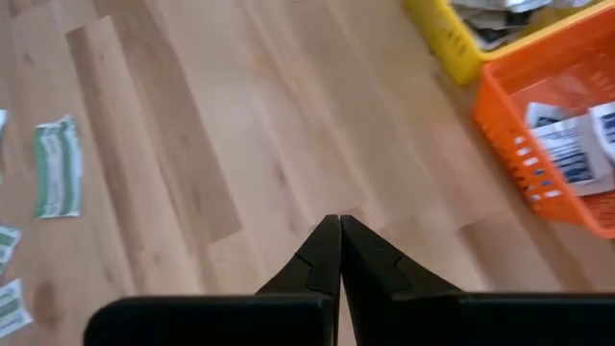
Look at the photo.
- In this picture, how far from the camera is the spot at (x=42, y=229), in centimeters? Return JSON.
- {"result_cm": 23.6}
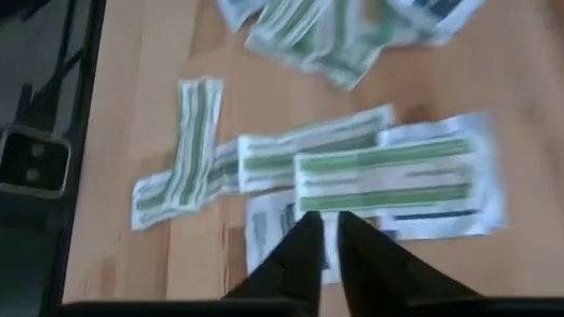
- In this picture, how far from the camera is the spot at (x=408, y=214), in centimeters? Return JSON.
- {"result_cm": 15.9}
